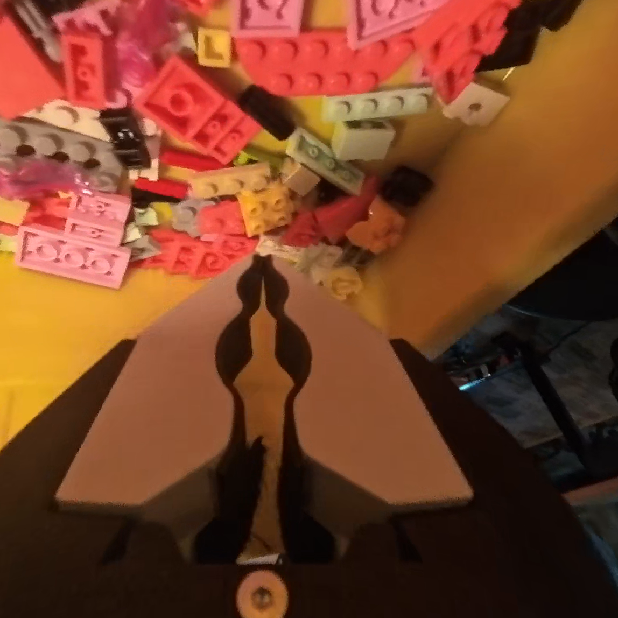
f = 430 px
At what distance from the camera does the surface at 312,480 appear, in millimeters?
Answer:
approximately 71 mm
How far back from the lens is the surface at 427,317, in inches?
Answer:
approximately 6.3 in
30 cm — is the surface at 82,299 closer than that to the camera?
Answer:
yes
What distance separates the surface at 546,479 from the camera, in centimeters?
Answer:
approximately 7.2 cm
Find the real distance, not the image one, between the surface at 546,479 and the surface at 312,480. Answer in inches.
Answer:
approximately 1.4 in
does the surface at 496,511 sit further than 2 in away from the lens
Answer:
yes
